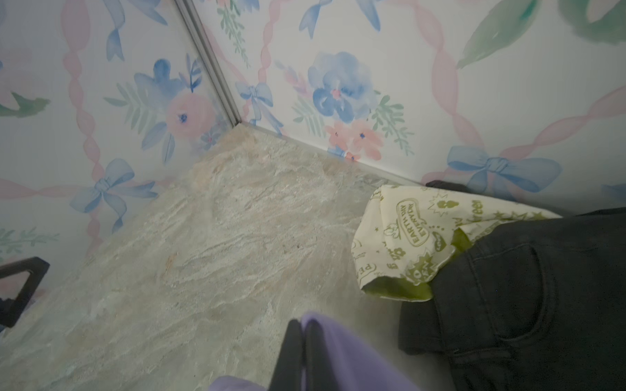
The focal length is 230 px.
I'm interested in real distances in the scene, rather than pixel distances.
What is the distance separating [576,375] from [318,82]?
1.679 feet

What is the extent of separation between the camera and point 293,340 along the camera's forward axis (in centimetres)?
7.8

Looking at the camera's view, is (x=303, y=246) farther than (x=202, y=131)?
No

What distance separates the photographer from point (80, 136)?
0.476 meters

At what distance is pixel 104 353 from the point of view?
1.238 ft

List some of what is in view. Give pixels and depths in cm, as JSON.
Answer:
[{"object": "cream cloth", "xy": [412, 237], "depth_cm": 35.5}, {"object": "jeans", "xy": [527, 298], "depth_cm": 25.2}]

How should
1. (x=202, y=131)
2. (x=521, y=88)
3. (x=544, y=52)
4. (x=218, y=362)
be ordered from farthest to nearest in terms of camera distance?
(x=202, y=131) → (x=218, y=362) → (x=521, y=88) → (x=544, y=52)

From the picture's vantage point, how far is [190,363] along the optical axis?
1.153ft

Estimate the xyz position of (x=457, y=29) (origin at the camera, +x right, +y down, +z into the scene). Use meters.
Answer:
(0.186, -0.201, 0.313)

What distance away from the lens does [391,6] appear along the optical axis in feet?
1.100

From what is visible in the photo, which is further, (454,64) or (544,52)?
(454,64)

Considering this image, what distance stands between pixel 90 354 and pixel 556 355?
63.8 cm

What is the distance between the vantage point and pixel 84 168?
497 mm

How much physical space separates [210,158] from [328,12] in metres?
0.449

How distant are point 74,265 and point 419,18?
0.845m

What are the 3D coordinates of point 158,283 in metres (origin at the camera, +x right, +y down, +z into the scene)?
(-0.304, 0.161, 0.442)

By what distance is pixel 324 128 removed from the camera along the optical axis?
0.569 meters

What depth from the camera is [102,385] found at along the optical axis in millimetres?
349
